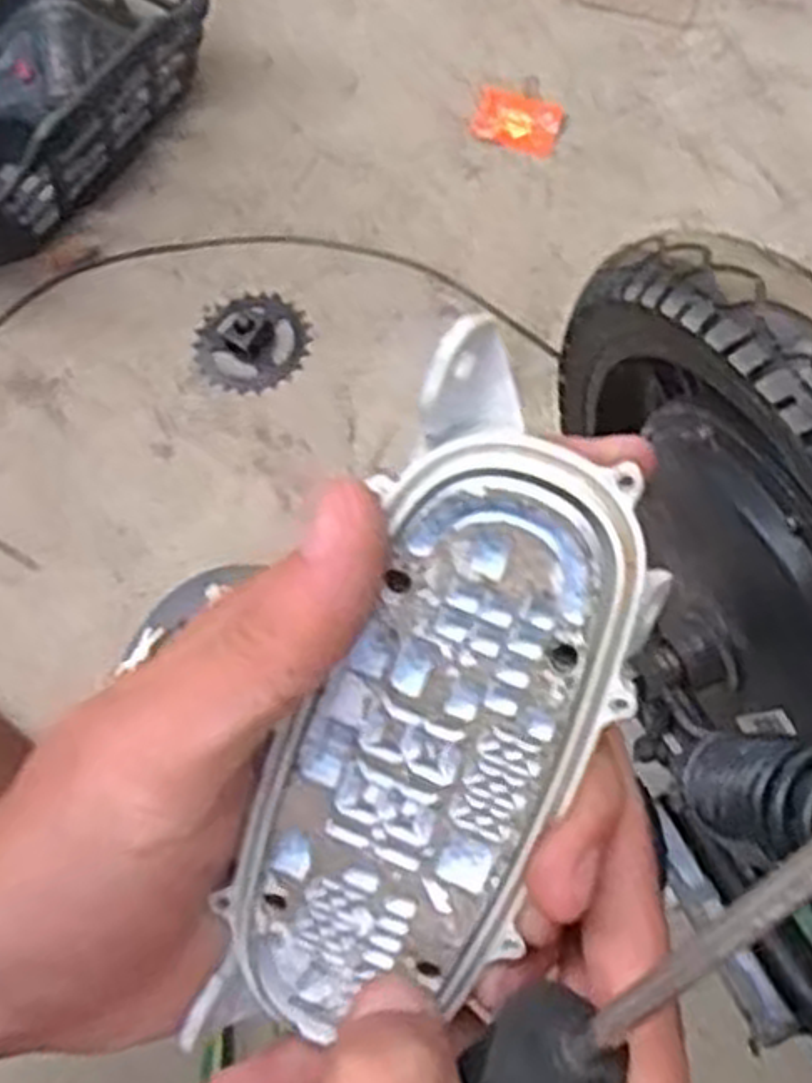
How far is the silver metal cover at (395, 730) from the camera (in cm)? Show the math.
Endpoints: (470, 314), (190, 1044)
Real size ≈ 13.8 cm
Size in the image = √((470 - 190)² + (1044 - 314)²) = 782 px
Focal length ≈ 1180 px
Depth = focal length × real size / size in the image = 1180 × 13.8 / 782 = 20.8 cm
